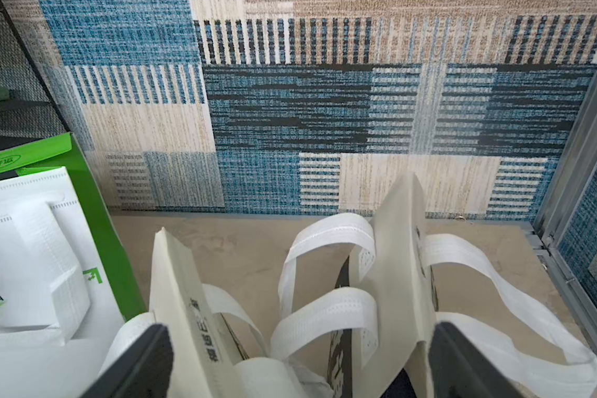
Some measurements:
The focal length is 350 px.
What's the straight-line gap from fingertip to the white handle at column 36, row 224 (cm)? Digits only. 28.8
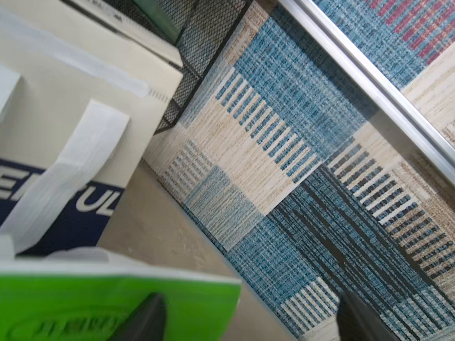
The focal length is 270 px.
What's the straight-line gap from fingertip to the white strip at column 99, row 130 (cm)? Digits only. 13.7
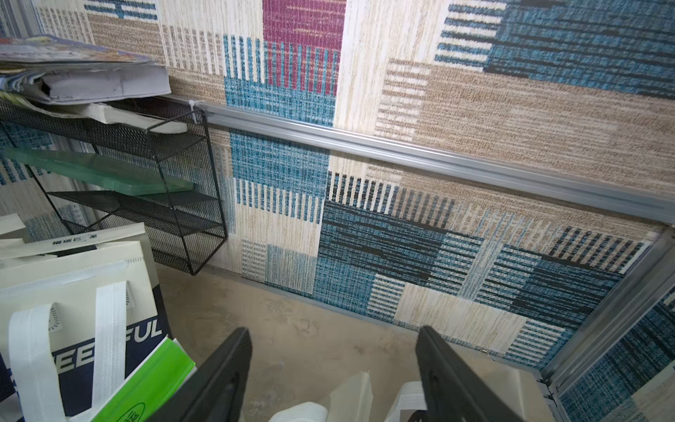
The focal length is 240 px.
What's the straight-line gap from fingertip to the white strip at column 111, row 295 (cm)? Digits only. 29.2
